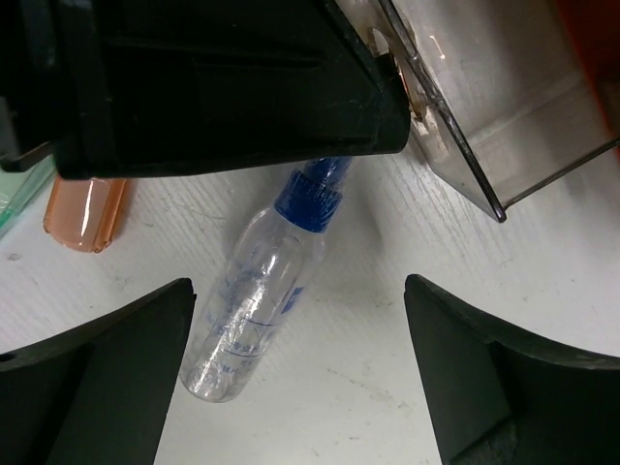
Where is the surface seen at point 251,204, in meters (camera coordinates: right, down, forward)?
(-0.026, -0.013, 0.166)

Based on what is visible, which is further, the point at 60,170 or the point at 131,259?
the point at 131,259

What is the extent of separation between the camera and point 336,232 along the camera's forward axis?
17.0cm

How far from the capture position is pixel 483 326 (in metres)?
0.092

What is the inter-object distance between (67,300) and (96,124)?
0.505 ft

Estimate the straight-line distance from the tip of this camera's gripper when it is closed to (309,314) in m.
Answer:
0.040

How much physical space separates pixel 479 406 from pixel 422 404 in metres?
0.131

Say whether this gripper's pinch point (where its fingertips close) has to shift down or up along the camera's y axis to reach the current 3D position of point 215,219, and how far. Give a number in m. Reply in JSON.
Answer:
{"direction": "up", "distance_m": 0.026}

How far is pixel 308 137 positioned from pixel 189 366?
0.123 m

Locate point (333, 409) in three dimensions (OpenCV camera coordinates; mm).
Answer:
(12, 93, 204)

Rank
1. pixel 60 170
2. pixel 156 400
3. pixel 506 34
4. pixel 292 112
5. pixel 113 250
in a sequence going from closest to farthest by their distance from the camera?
pixel 60 170 < pixel 292 112 < pixel 156 400 < pixel 506 34 < pixel 113 250

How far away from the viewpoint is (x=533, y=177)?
0.160 metres

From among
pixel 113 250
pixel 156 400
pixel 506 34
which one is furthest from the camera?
pixel 113 250

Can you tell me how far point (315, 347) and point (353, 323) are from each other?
0.023 m

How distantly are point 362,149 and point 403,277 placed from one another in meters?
0.088

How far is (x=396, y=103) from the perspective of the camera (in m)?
0.104

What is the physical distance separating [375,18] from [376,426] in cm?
19.7

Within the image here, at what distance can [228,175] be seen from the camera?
6.40 inches

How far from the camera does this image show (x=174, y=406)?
0.206 m

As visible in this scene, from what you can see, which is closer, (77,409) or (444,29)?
(77,409)

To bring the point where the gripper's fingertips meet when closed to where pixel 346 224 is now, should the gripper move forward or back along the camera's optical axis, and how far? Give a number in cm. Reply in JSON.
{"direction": "forward", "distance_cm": 1.9}

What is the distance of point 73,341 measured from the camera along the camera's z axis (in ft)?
0.282

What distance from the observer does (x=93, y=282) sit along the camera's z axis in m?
0.181

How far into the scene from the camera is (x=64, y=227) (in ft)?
0.519

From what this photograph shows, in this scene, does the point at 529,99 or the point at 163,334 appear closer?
the point at 163,334

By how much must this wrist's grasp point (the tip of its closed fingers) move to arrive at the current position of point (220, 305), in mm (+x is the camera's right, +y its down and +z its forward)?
(-33, 10, 11)

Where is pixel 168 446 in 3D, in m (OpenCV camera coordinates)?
(-0.082, 0.120, 0.216)
